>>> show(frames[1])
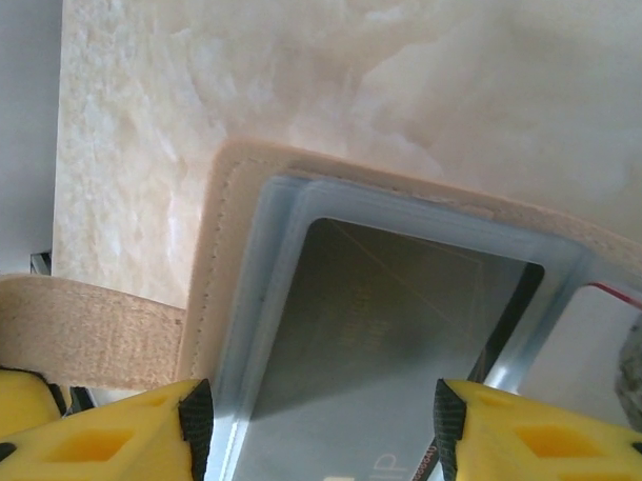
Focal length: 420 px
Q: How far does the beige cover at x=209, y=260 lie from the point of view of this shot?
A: 85 millimetres
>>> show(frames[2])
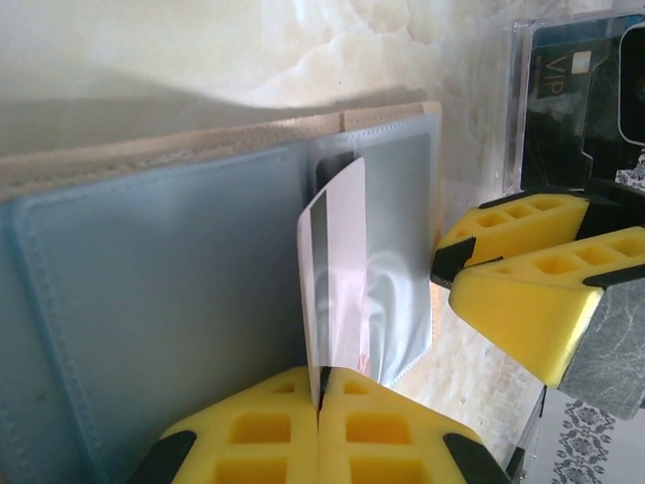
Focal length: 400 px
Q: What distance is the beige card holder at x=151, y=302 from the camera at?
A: 65 millimetres
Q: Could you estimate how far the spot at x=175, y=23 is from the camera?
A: 70 millimetres
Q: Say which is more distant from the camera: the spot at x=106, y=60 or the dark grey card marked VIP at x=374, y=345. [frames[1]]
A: the spot at x=106, y=60
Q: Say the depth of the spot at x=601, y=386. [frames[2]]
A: 119 millimetres
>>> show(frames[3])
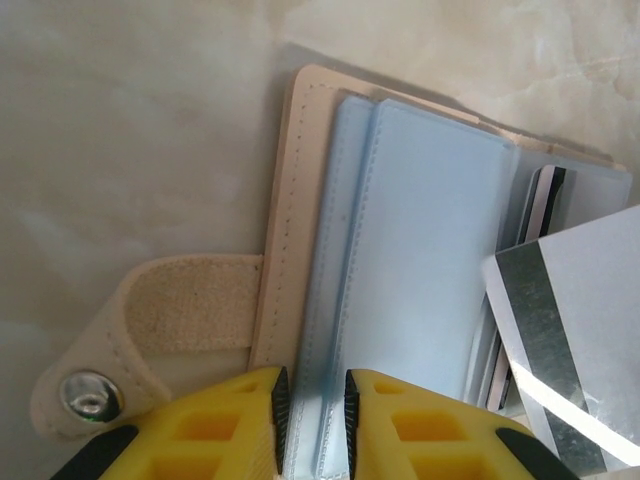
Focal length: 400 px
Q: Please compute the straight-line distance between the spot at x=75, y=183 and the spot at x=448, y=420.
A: 77 millimetres
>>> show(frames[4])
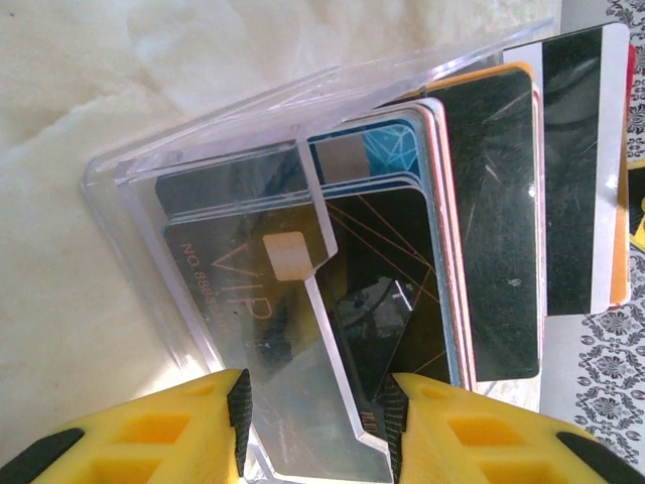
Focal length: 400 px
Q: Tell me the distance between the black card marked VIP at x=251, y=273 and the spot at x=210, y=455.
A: 34 millimetres
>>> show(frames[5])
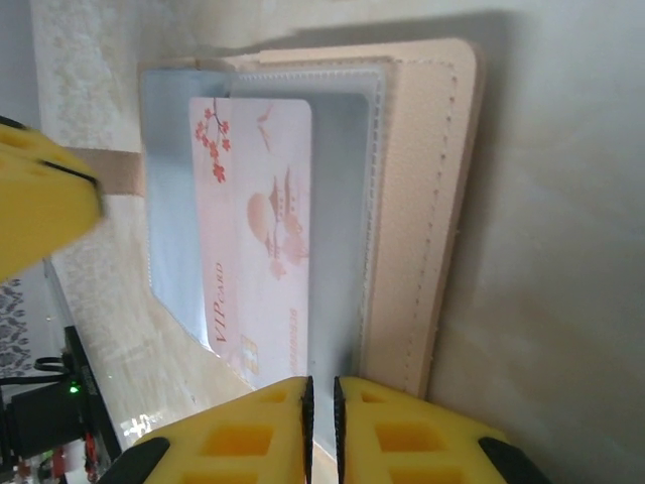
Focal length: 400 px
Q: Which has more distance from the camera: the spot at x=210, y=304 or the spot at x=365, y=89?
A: the spot at x=210, y=304
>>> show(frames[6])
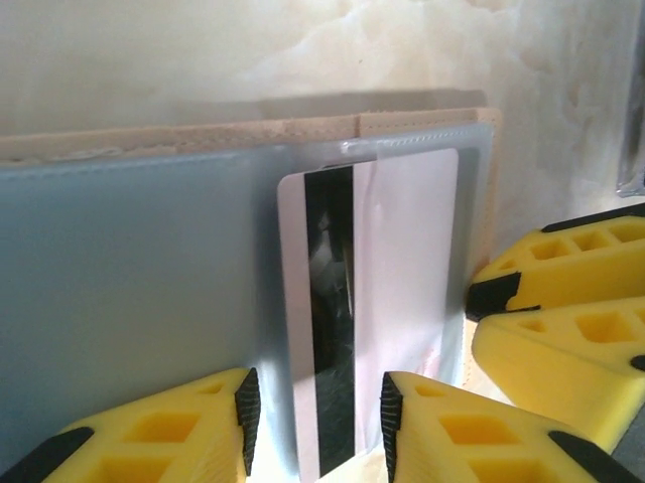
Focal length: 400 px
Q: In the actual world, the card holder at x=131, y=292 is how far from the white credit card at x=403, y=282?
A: 68 millimetres
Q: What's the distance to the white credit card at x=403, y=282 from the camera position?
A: 108 millimetres
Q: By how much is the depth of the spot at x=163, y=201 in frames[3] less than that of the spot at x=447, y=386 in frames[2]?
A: 159 millimetres
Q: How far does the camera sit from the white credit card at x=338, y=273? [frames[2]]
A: 97 millimetres
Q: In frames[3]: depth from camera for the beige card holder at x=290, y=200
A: 87 millimetres
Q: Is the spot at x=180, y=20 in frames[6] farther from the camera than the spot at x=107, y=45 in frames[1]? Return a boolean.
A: false
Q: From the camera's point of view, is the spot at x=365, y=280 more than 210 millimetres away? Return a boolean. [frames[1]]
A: false
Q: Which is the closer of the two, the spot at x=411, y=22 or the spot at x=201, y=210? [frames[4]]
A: the spot at x=201, y=210
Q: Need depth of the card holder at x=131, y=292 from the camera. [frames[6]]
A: 72 millimetres
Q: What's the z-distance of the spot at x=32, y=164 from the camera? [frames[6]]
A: 63 millimetres
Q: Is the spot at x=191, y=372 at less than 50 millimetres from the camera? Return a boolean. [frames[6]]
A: false
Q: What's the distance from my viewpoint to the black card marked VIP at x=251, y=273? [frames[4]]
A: 82 millimetres
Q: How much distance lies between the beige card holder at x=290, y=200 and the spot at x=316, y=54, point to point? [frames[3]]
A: 33 millimetres
